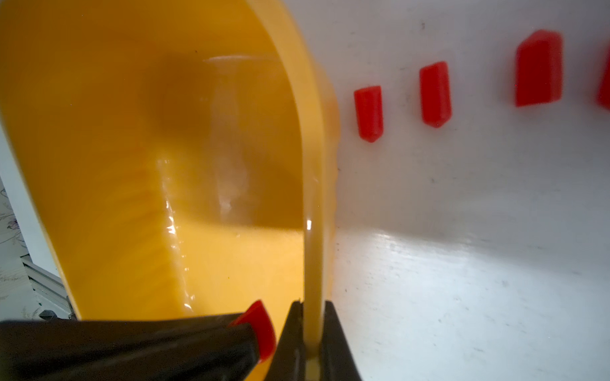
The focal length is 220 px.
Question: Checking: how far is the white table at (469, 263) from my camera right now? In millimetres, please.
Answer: The distance from the camera to the white table at (469, 263) is 114 millimetres.

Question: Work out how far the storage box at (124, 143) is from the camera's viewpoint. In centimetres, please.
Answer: The estimated depth of the storage box at (124, 143) from the camera is 15 centimetres.

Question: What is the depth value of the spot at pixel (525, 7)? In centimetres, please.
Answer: The spot at pixel (525, 7) sits 8 centimetres from the camera.

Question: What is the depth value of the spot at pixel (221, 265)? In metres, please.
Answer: The distance from the camera to the spot at pixel (221, 265) is 0.17 metres.

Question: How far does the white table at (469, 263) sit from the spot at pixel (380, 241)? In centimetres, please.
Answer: The straight-line distance between the spot at pixel (380, 241) and the white table at (469, 263) is 4 centimetres.

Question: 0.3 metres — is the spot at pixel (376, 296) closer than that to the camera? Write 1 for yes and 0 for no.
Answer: 1

